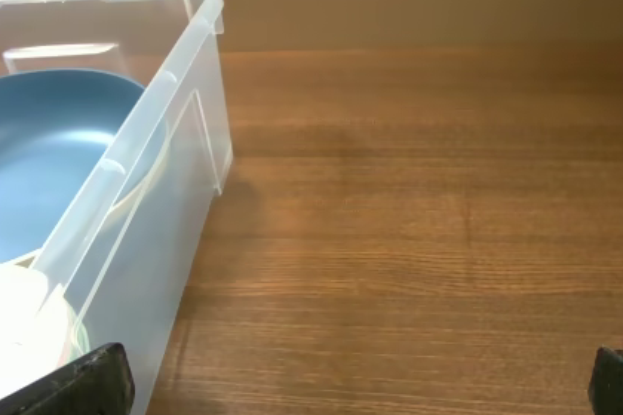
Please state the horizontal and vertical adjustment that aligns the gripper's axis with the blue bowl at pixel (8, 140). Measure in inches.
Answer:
The alignment correction needed for the blue bowl at pixel (8, 140) in the tool frame is 11.1 inches left and 1.7 inches down.
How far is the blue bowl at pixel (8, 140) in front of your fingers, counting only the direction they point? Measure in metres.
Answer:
Around 0.276 metres forward.
